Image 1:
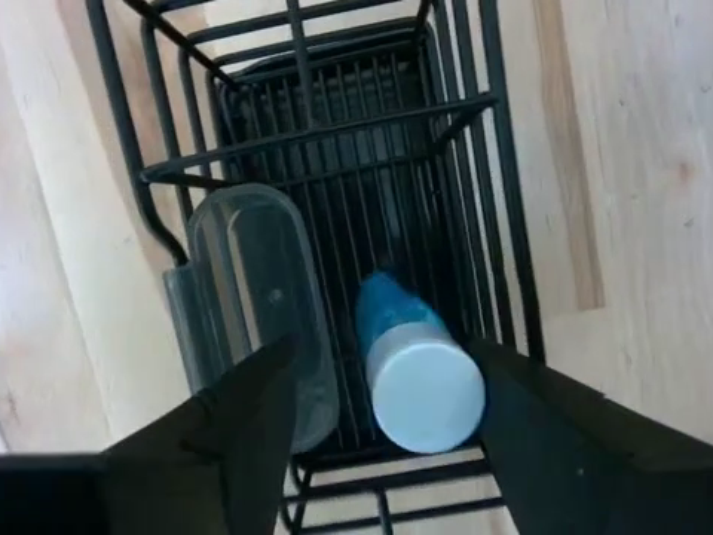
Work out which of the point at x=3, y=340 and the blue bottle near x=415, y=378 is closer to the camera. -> The blue bottle near x=415, y=378
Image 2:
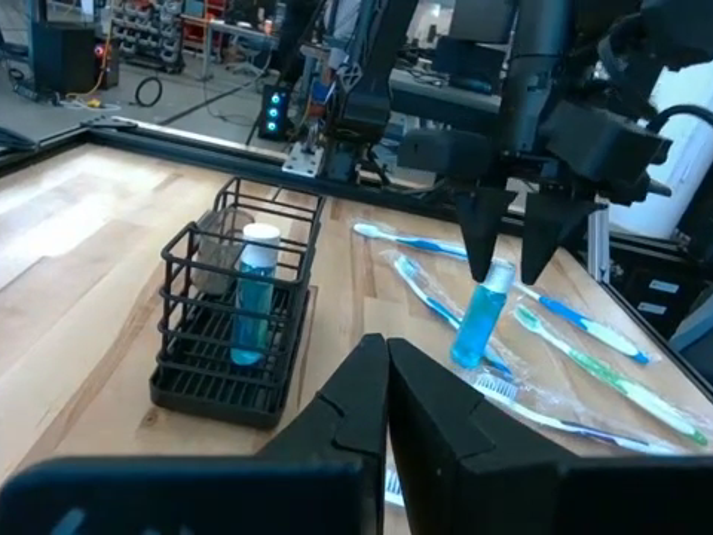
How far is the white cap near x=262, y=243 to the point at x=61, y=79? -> Approximately 4321 mm
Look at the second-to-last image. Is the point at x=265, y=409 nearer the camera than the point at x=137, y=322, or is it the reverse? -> The point at x=265, y=409
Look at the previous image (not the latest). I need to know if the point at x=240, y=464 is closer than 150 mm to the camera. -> Yes
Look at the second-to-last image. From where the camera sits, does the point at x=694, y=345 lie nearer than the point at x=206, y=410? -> No
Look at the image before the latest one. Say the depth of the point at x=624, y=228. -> Approximately 186 mm
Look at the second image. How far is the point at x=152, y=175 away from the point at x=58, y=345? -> Approximately 355 mm
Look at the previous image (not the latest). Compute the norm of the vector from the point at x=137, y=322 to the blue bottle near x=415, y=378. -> Approximately 155 mm
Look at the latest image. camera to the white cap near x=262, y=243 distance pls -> Approximately 279 mm
